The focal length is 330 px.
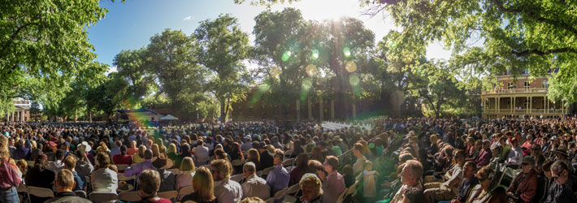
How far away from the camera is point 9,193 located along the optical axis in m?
5.01

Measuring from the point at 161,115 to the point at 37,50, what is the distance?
3032cm

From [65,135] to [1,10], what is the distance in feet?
20.5

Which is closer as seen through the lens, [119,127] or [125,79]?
[119,127]

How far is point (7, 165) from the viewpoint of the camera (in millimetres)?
5062

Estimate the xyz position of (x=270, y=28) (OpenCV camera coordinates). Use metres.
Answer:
(-2.32, -9.25, 41.38)

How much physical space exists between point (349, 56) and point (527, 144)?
3086cm

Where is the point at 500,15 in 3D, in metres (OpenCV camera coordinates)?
(8.37, -3.42, 12.87)

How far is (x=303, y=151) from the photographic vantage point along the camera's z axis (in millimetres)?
9586

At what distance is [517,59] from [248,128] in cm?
1711

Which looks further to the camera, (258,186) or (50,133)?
(50,133)

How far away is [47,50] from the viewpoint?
432 inches

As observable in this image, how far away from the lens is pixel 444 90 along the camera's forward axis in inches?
2012

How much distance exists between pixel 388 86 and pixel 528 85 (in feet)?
119

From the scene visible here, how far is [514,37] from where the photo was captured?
54.4 feet

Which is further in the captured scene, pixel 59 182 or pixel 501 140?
pixel 501 140

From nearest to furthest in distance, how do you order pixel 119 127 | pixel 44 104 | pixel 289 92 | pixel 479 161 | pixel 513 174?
1. pixel 513 174
2. pixel 479 161
3. pixel 44 104
4. pixel 119 127
5. pixel 289 92

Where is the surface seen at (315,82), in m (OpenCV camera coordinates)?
(3.47, -2.44, 41.50)

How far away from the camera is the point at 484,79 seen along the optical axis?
17.6m

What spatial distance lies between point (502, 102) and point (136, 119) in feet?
222

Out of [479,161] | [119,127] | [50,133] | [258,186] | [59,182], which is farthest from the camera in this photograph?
[119,127]

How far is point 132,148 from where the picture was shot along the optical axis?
973cm

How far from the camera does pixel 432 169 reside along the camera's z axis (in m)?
8.54
